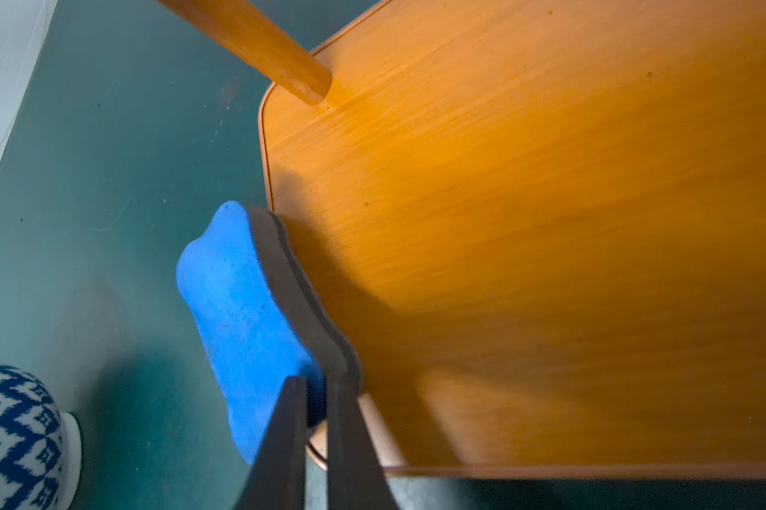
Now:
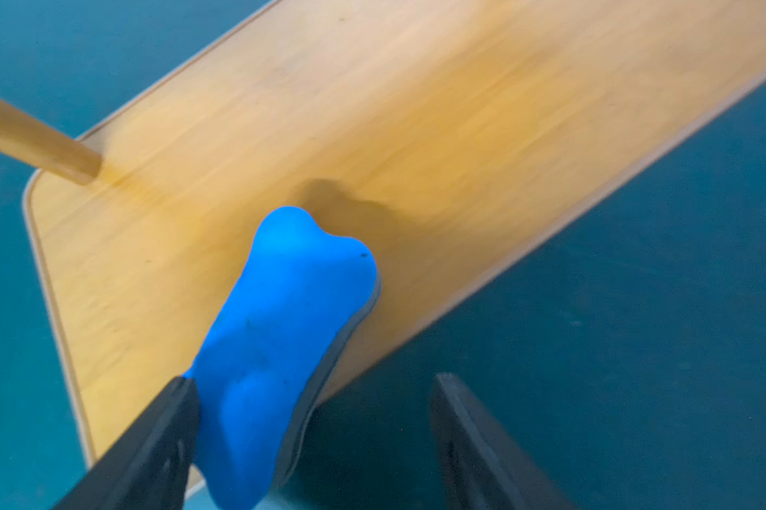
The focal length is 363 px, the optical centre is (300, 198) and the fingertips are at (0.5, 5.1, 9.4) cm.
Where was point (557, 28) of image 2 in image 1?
out of view
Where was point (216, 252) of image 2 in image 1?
[451, 216]
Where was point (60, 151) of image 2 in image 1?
[295, 65]
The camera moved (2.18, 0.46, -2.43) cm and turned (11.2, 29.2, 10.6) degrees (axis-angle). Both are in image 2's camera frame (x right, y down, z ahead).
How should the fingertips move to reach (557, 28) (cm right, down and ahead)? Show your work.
Match in image 1: out of view, so can't triangulate
Depth ≈ 13.8 cm
Right of the camera ≈ 9.8 cm
Down from the camera ≈ -6.0 cm
Offset = (right, down, depth) - fingertips = (9.8, -6.0, 13.8) - (0.5, 5.1, 9.4) = (9.3, -11.1, 4.4) cm
If I closed now, would that point be between the fingertips? no
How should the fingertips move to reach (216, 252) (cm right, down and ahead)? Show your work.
Match in image 1: (451, 216)
Lens distortion: small
Corrected for the turn = (451, 216) rotated by (-11.2, -29.2, -10.6) degrees = (267, 276)
Parallax in x = 267 - 216 = 51 px
Pixels from centre = 267 - 300 = -33 px
Depth = (focal length * move right - pixels from centre * move ahead) / parallax = (363 * 2.18 - (-33) * (-2.43)) / 51 = (791.34 - 80.19) / 51 = 711.15 / 51 = 13.9 cm
Right of the camera ≈ -3.3 cm
Down from the camera ≈ 1.9 cm
Offset = (right, down, depth) - fingertips = (-3.3, 1.9, 13.9) - (0.5, 5.1, 9.4) = (-3.8, -3.2, 4.5) cm
If I closed now, would that point be between the fingertips? no
